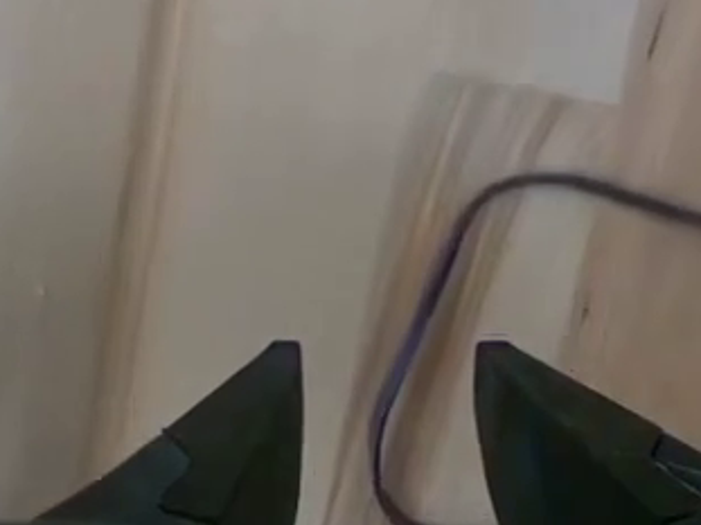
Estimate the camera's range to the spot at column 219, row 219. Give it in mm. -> 156 millimeters
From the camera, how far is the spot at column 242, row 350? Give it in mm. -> 159 millimeters
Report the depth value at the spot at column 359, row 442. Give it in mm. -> 163 millimeters
